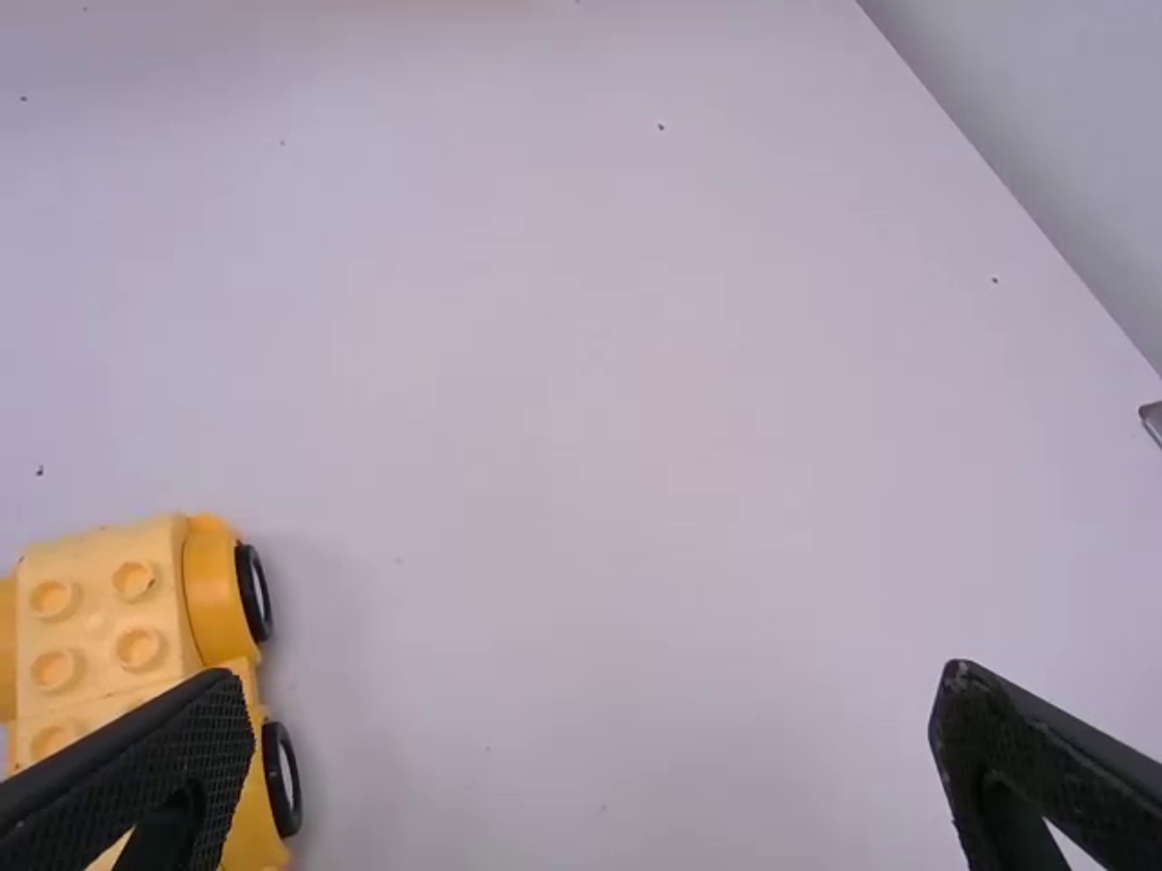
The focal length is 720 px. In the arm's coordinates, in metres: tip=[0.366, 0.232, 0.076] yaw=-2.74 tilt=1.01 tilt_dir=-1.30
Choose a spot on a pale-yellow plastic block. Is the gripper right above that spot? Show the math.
Pale-yellow plastic block: pixel (102, 625)
Where the gripper would land: (505, 792)
Error right in the picture ~ -0.095 m
Error up in the picture ~ 0.029 m
Picture right, in the arm's axes = (cos(yaw), sin(yaw)) = (cos(-2.74), sin(-2.74)) = (-0.920, -0.391)
Picture up, in the arm's axes = (-sin(yaw), cos(yaw)) = (0.391, -0.920)
Move = error right * picture right + error up * picture up = -0.095 * (-0.920, -0.391) + 0.029 * (0.391, -0.920) = (0.099, 0.010) m
New position = tip + move = (0.366, 0.232) + (0.099, 0.010) = (0.465, 0.242) m
Distance to move = sqrt(0.099**2 + 0.010**2) = 0.100 m
Lined up (within 0.02 m)? 0.100 >= 0.02, so no
